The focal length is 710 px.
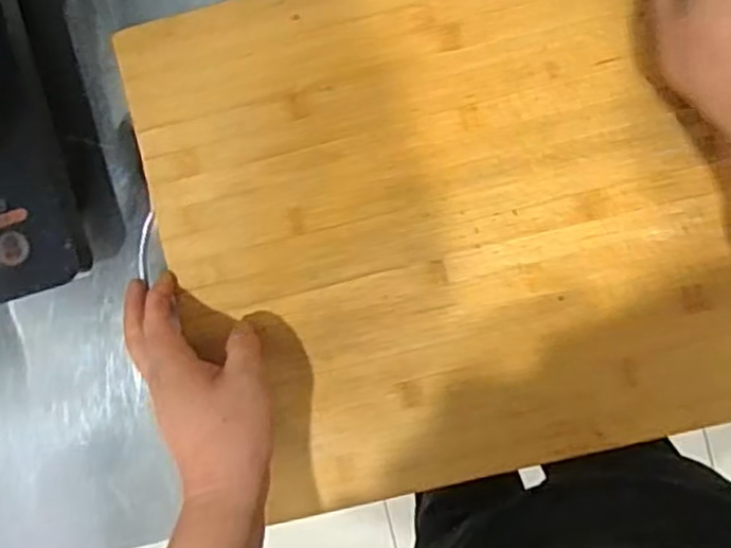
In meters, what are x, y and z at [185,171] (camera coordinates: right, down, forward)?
(-0.127, -0.076, 0.514)

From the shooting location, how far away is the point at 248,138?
1.658 ft

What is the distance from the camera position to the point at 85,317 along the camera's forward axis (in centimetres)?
57.5

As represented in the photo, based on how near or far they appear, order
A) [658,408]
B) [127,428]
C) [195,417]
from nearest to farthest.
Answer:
[195,417]
[658,408]
[127,428]

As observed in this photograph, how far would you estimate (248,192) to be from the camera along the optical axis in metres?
0.512

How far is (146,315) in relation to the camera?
1.659 feet

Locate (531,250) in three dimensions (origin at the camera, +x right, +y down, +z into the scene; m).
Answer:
(0.116, -0.018, 0.493)

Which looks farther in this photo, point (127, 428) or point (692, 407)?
point (127, 428)

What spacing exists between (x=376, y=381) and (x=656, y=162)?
249 millimetres

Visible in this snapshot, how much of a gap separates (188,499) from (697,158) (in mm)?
389

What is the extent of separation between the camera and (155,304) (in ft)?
1.668

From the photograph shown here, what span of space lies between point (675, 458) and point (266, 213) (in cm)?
59.7

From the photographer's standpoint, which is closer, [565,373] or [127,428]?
[565,373]

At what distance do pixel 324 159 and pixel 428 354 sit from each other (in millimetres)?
156

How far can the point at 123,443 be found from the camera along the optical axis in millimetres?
591

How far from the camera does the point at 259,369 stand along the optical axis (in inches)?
18.75

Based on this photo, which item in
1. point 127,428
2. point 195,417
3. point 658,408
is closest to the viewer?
point 195,417

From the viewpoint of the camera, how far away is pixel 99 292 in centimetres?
57.2

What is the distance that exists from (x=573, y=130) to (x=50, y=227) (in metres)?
0.365

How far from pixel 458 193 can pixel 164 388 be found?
22.7 centimetres

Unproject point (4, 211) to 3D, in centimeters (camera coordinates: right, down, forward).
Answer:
(-24.8, -4.6, 50.9)

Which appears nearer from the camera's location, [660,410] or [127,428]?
[660,410]

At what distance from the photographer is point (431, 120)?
0.488 meters
